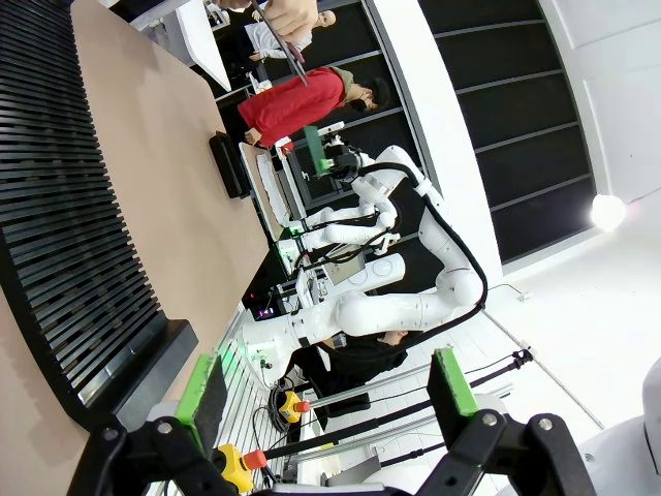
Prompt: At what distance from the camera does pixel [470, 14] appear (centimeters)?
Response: 428.9

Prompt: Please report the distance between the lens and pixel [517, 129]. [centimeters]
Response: 477.3

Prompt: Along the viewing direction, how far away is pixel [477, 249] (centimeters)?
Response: 504.3

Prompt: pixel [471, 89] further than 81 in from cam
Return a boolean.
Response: True

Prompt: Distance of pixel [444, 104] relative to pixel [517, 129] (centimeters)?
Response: 125.8

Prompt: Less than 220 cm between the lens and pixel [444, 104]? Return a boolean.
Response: False

